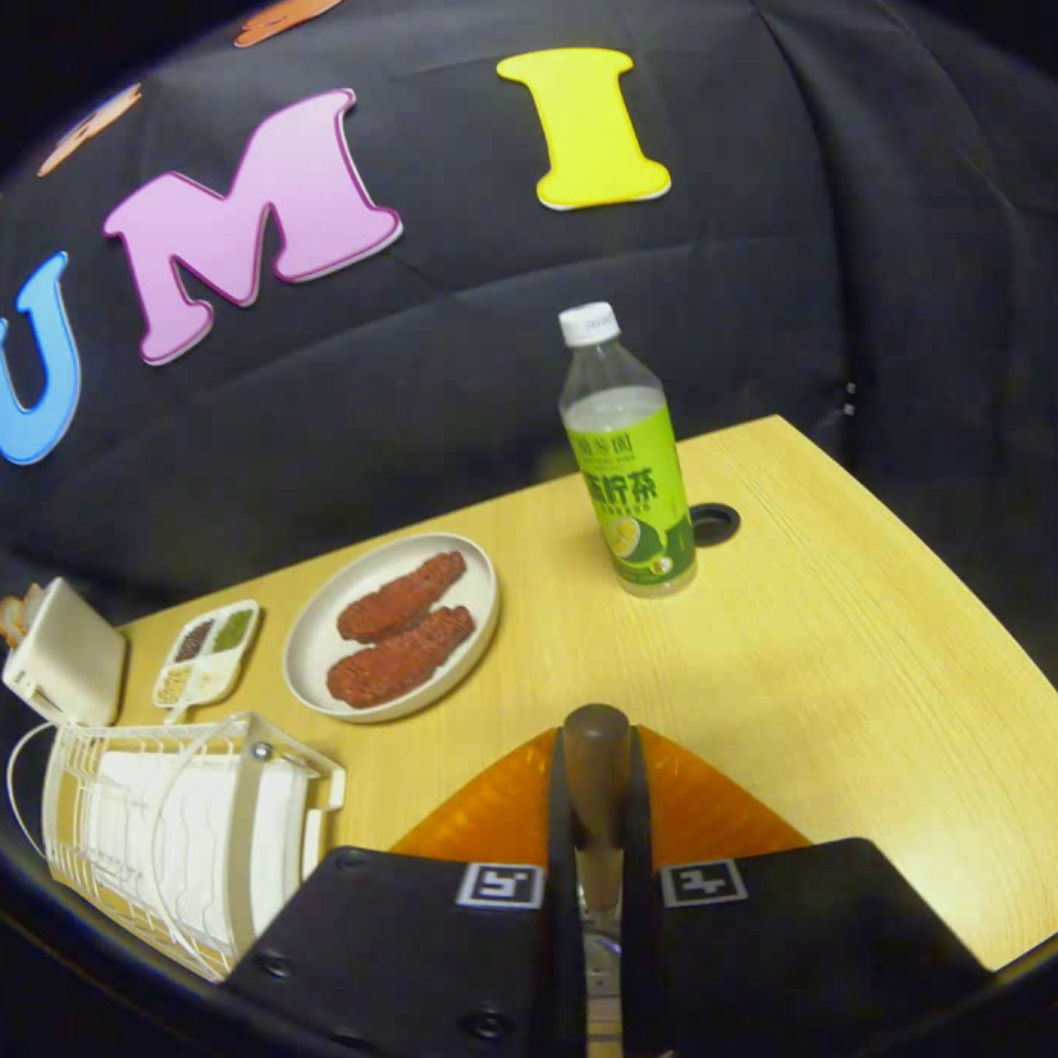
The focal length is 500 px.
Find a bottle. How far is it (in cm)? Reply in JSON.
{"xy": [613, 409], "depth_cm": 25.1}
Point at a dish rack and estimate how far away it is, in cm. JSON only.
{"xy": [241, 820], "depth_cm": 16.0}
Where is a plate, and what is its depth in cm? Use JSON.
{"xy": [316, 645], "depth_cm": 36.4}
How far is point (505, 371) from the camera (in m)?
0.531
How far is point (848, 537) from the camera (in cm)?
32.1
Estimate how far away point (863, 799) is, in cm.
17.9
